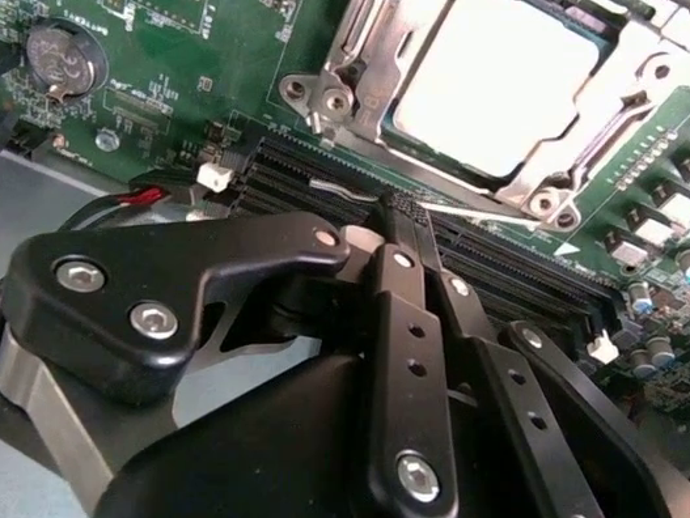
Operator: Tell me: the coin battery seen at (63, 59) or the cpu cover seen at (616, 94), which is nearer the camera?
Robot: cpu cover
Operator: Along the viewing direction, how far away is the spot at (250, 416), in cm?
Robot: 7.1
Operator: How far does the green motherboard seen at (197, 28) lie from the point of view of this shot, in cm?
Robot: 14.5
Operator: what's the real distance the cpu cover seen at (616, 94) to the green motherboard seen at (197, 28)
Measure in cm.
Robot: 11.4
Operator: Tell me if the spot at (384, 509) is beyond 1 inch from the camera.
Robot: Yes
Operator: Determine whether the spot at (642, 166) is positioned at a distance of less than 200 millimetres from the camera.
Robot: Yes
